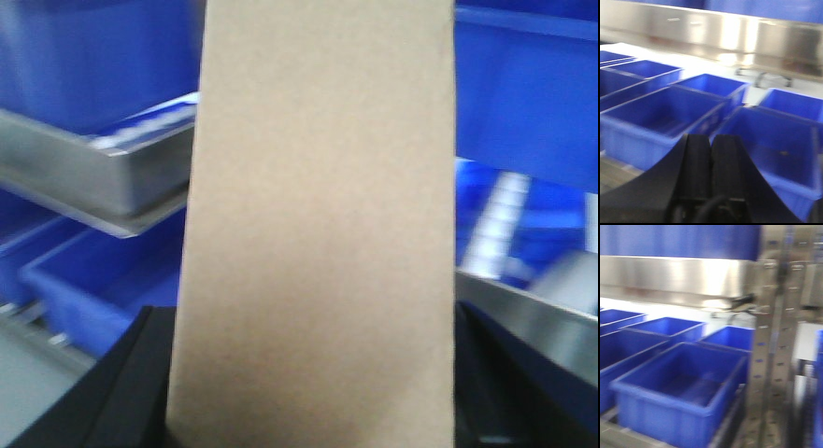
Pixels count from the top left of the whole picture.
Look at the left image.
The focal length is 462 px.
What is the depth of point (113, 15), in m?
0.546
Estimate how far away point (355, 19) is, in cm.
8.7
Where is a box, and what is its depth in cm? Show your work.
Location: (313, 215)
Edge pixels: (186, 223), (453, 224)
Size in pixels = √((453 − 186)² + (224 − 223)²) = 267 px
True size ≈ 4.8 cm
Distance from the camera = focal length × true size / size in pixels = 462 × 4.8 / 267 = 8.3 cm
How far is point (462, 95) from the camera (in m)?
0.535
